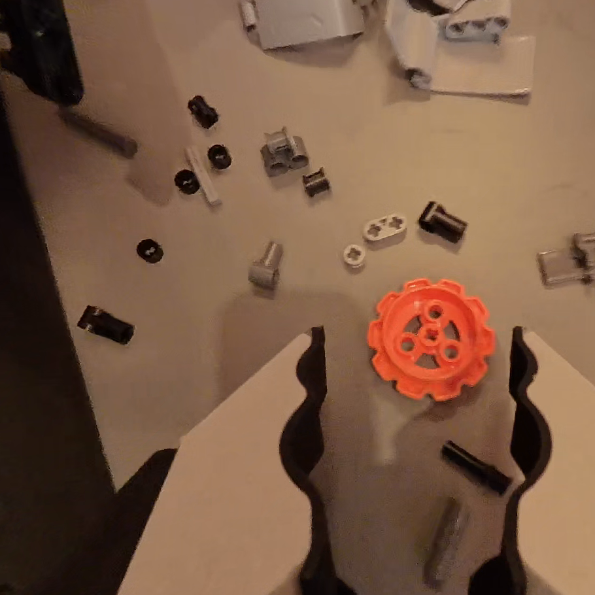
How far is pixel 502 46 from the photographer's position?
0.20 meters

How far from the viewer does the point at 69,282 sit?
0.683 ft

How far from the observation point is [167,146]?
21.9 cm

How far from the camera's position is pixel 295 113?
0.21 metres

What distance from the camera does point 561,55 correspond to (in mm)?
197

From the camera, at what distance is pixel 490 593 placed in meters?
0.14
